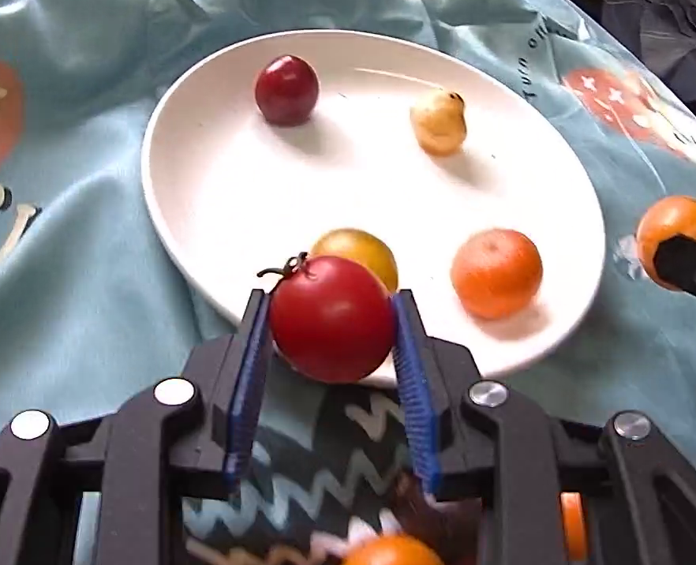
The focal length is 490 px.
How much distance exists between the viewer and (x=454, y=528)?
158 mm

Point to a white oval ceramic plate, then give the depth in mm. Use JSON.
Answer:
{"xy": [203, 183], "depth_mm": 241}

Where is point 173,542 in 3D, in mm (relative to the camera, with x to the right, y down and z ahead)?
(-22, 36, 55)

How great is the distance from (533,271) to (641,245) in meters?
0.058

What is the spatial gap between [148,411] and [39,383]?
141 millimetres

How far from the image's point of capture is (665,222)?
157 millimetres

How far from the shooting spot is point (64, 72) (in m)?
0.240

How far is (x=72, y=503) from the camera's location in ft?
0.217

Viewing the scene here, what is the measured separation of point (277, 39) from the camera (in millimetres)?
292

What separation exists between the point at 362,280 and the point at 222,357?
0.128ft

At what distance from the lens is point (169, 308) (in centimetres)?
19.7

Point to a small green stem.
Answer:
(287, 269)

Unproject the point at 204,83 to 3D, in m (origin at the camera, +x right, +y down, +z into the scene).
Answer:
(-0.085, -0.114, 0.258)

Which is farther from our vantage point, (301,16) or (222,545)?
(301,16)

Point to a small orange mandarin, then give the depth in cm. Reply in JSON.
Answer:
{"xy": [497, 274], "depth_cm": 21.2}

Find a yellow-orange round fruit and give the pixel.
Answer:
(357,252)

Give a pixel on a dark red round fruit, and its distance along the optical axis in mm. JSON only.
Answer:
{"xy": [286, 90], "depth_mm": 264}

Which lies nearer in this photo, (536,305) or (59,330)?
(59,330)

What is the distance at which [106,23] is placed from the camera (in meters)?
0.253

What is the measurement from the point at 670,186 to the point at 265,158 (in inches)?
12.32

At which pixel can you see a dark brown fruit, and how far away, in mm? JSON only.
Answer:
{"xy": [436, 514], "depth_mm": 160}

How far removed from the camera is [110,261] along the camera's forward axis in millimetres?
204

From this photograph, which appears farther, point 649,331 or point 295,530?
point 649,331
